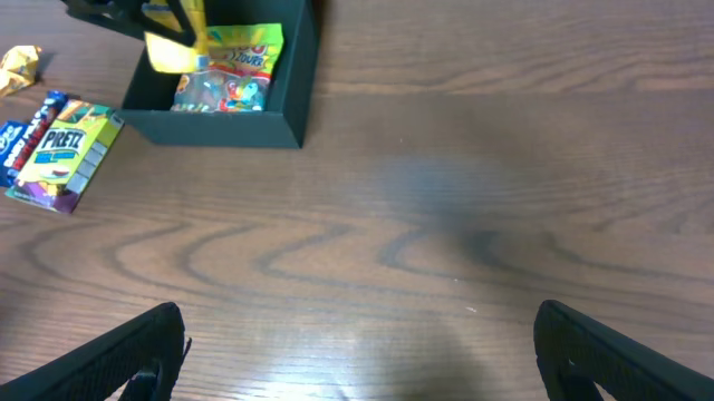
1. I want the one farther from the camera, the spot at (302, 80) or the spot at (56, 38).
spot at (56, 38)
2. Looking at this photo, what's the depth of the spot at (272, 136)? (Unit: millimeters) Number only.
423
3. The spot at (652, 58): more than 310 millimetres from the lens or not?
Yes
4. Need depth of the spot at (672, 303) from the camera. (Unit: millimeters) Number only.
345
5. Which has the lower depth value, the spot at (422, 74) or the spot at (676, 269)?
spot at (676, 269)
